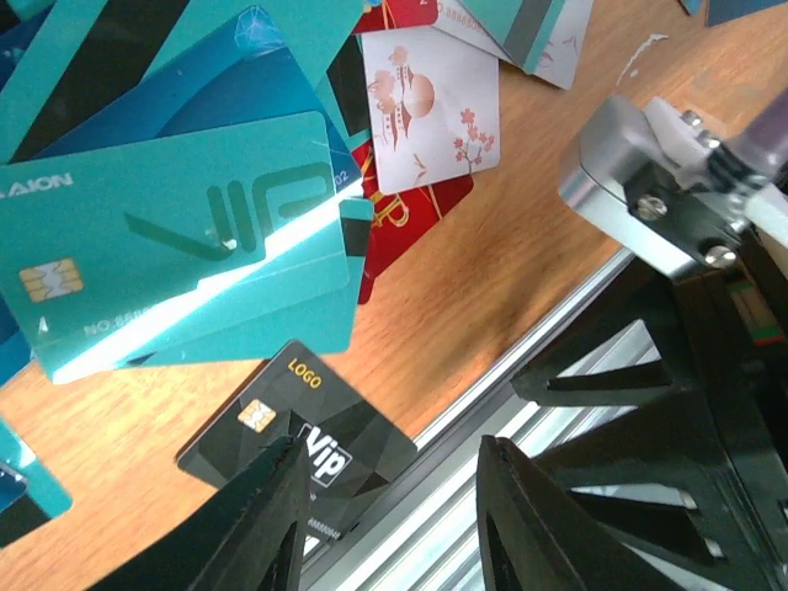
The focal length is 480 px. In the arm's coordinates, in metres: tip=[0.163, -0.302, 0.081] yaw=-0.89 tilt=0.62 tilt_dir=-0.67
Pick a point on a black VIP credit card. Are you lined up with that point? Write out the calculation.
Black VIP credit card: pixel (297, 397)
Going straight down, the gripper lands at: (266, 338)
Error right in the image ≈ 0.010 m
Error up in the image ≈ -0.025 m
Image right, in the arm's axes = (cos(yaw), sin(yaw)) = (cos(-0.89), sin(-0.89)) = (0.629, -0.777)
Image up, in the arm's axes = (-sin(yaw), cos(yaw)) = (0.777, 0.629)
Move = error right × image right + error up × image up = 0.010 × (0.629, -0.777) + (-0.025) × (0.777, 0.629) = (-0.013, -0.023) m
Target = tip + move = (0.163, -0.302) + (-0.013, -0.023) = (0.150, -0.325) m
Length of the move = √((-0.013)² + (-0.023)²) = 0.026 m
Lined up (within 0.02 m)? 0.026 ≥ 0.02, so no
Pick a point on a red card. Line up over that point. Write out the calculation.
Red card: pixel (406, 214)
Going straight down, the gripper lands at: (266, 338)
Error right in the image ≈ 0.053 m
Error up in the image ≈ 0.034 m
Image right, in the arm's axes = (cos(yaw), sin(yaw)) = (cos(-0.89), sin(-0.89)) = (0.629, -0.777)
Image up, in the arm's axes = (-sin(yaw), cos(yaw)) = (0.777, 0.629)
Move = error right × image right + error up × image up = 0.053 × (0.629, -0.777) + 0.034 × (0.777, 0.629) = (0.060, -0.020) m
Target = tip + move = (0.163, -0.302) + (0.060, -0.020) = (0.223, -0.322) m
Length of the move = √(0.060² + (-0.020)²) = 0.063 m
Lined up before moving (within 0.02 m)? 0.063 ≥ 0.02, so no
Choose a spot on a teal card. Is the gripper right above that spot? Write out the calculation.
Teal card: pixel (156, 233)
Going straight down, the gripper lands at: (266, 338)
Error right in the image ≈ -0.027 m
Error up in the image ≈ 0.037 m
Image right, in the arm's axes = (cos(yaw), sin(yaw)) = (cos(-0.89), sin(-0.89)) = (0.629, -0.777)
Image up, in the arm's axes = (-sin(yaw), cos(yaw)) = (0.777, 0.629)
Move = error right × image right + error up × image up = -0.027 × (0.629, -0.777) + 0.037 × (0.777, 0.629) = (0.012, 0.044) m
Target = tip + move = (0.163, -0.302) + (0.012, 0.044) = (0.175, -0.258) m
Length of the move = √(0.012² + 0.044²) = 0.046 m
Lined up (within 0.02 m)? 0.046 ≥ 0.02, so no
